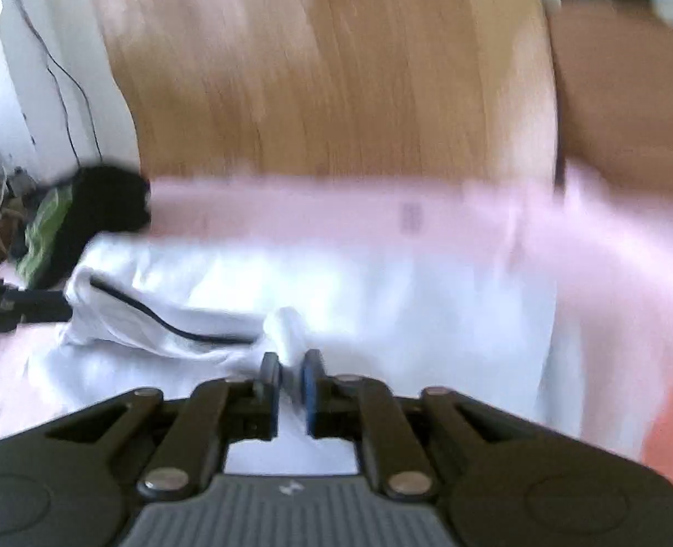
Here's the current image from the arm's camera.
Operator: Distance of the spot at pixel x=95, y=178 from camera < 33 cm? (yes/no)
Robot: No
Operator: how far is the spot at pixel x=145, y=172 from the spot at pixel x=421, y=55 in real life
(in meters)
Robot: 0.614 m
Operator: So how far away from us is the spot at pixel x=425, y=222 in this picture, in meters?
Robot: 0.476 m
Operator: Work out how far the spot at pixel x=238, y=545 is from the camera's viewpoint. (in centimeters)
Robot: 4.2 cm
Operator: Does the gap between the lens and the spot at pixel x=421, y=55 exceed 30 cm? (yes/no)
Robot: Yes
